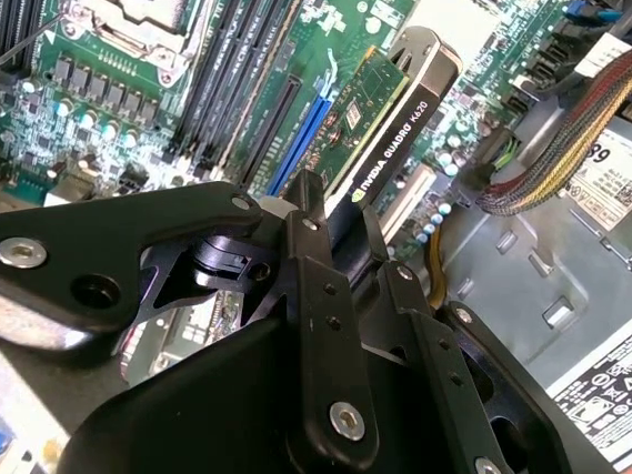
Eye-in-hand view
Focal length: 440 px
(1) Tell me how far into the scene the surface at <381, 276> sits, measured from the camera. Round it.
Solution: The surface at <381, 276> sits about 5 in away.
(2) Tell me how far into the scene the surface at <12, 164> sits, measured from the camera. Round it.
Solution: The surface at <12, 164> sits about 11 in away.
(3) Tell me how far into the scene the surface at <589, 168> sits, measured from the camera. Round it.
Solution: The surface at <589, 168> sits about 9 in away.
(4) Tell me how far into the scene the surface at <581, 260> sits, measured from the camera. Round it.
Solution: The surface at <581, 260> sits about 8 in away.
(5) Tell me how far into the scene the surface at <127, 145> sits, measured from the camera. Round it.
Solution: The surface at <127, 145> sits about 11 in away.
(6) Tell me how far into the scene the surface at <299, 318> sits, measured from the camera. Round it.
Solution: The surface at <299, 318> sits about 3 in away.
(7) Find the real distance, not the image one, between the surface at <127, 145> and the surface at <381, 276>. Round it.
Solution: I get 8 in.
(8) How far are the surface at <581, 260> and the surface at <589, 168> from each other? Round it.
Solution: Approximately 2 in.
